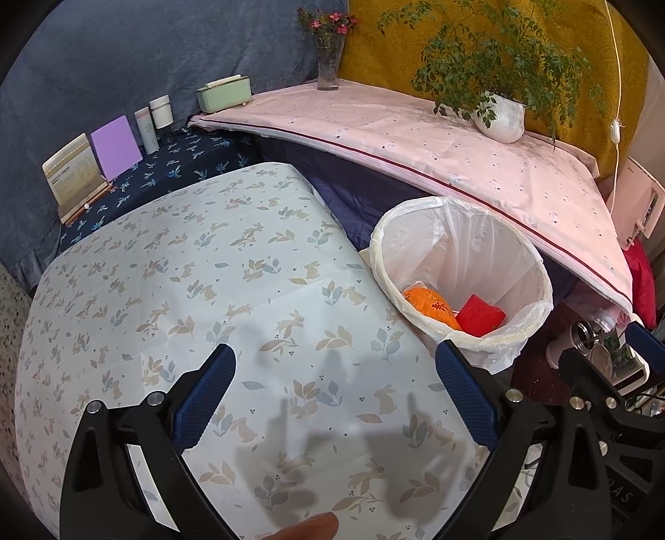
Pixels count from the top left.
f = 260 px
The Euclidean distance from pixel [424, 305] to the rabbit-print tabletop near [175, 291] measures thirty-six centimetres.
The depth of pixel [188, 386] is seven centimetres.
Given pixel [437, 290] and the rabbit-print tabletop near [175, 291], the farther one from the lens is pixel [437, 290].
The z-distance from the camera to pixel [395, 381] is twenty centimetres.
Comparing pixel [311, 105] and pixel [424, 305], the smaller distance from the camera belongs to pixel [424, 305].
In terms of distance to the camera, between pixel [291, 474] and pixel [248, 349] the larger belongs to pixel [248, 349].
